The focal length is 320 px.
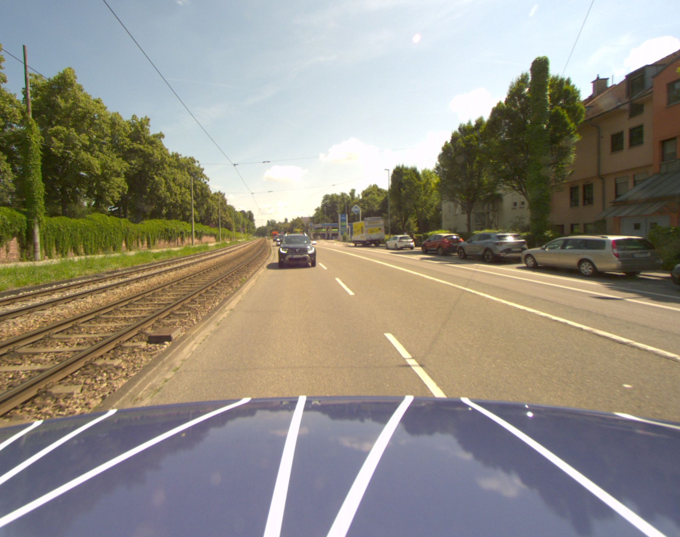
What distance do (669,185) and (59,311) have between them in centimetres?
2424

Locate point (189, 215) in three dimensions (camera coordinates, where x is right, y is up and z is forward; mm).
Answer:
(-25737, 8930, 50135)

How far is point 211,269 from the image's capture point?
49.0 feet

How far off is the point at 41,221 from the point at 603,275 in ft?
90.4

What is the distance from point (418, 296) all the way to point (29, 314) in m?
8.84

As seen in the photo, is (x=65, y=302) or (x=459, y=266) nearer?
(x=65, y=302)

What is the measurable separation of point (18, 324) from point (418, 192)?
116 feet

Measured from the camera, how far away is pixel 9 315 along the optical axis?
648cm

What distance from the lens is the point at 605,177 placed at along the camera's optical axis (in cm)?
2180

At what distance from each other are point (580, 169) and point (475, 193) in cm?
692

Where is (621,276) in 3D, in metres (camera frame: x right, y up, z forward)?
(10.33, -0.21, 13.21)

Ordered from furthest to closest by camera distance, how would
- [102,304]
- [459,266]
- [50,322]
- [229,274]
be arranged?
[459,266]
[229,274]
[102,304]
[50,322]

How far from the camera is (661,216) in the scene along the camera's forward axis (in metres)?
15.9

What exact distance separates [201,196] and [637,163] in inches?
2347

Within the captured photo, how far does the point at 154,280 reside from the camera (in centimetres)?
1162

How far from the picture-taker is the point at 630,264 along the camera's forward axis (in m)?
11.7

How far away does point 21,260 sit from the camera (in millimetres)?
15810

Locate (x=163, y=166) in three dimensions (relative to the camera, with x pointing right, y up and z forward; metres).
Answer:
(-21.34, 12.24, 34.80)

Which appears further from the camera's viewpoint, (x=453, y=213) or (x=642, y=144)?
(x=453, y=213)

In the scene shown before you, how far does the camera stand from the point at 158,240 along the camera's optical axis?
32.0 meters

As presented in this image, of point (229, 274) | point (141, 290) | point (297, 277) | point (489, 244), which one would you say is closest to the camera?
point (141, 290)

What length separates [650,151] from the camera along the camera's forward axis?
18.8 meters

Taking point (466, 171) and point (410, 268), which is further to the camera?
point (466, 171)
